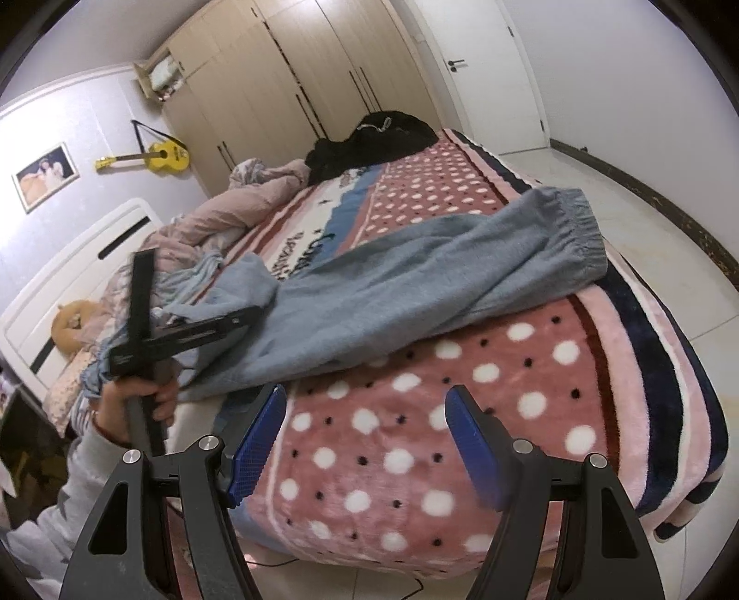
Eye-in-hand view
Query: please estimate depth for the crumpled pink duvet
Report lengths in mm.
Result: 975
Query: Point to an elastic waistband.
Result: (577, 231)
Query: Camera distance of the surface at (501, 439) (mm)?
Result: 74
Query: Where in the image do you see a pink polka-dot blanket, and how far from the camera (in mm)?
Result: (508, 416), 154 millimeters
